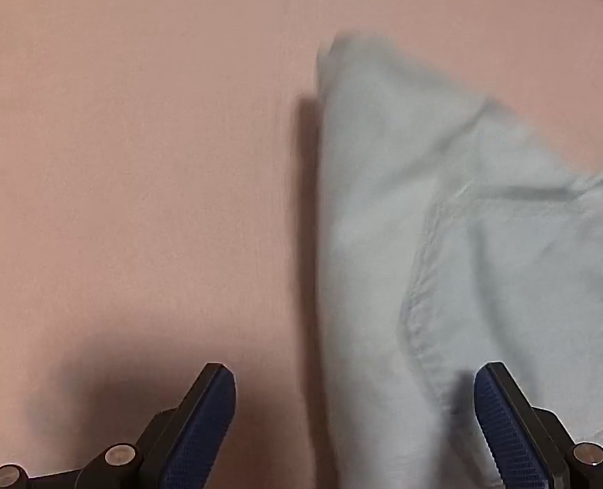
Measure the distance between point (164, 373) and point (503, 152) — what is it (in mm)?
145

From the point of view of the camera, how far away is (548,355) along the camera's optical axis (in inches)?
5.06

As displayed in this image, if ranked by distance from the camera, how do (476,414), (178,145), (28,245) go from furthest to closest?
(178,145) > (28,245) > (476,414)

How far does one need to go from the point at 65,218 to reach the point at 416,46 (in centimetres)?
23.0

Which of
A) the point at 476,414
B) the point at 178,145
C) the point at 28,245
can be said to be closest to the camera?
the point at 476,414

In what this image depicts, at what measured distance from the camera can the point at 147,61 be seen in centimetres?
19.4

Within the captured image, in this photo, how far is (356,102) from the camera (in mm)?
144

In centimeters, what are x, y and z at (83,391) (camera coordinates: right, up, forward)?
(-7.2, -4.6, 12.1)

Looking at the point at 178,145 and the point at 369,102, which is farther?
the point at 178,145

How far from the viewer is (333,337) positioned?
124 millimetres

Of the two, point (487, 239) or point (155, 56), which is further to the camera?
point (155, 56)

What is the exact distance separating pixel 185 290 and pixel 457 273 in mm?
91

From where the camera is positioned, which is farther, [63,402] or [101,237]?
[101,237]

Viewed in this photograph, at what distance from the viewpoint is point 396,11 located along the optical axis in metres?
0.274

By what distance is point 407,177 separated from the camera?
138 millimetres

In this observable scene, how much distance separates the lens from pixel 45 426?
0.112 metres

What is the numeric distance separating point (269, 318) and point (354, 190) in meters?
0.052

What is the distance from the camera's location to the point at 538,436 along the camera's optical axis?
2.84 inches

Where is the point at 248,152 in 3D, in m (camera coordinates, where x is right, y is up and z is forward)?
(-0.023, 0.039, 0.180)

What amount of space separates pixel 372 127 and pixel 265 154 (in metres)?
0.056

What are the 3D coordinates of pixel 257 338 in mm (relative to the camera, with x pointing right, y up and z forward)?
(-15, -31, 142)

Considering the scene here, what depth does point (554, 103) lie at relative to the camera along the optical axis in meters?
0.274

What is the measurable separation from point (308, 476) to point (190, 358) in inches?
2.12
